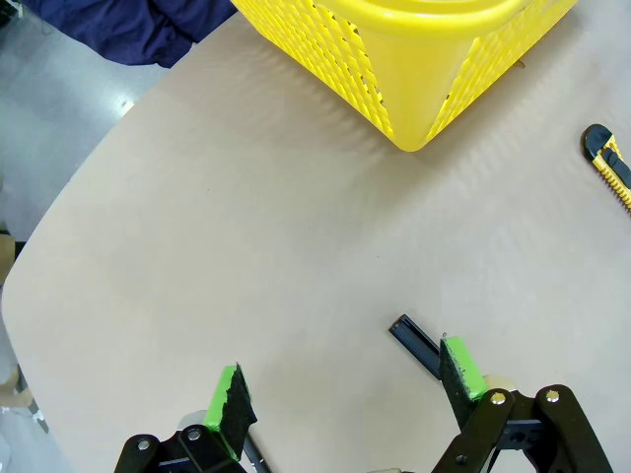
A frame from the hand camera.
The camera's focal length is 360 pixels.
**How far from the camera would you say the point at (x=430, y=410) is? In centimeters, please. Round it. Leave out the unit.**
22

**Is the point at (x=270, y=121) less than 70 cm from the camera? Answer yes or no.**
Yes

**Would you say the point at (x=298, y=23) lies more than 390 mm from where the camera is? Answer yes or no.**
No

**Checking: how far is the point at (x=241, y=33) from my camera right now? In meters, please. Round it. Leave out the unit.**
0.29

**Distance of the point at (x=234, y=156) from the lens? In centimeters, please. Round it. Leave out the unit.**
28

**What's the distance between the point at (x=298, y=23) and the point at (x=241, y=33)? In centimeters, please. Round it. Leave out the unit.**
17

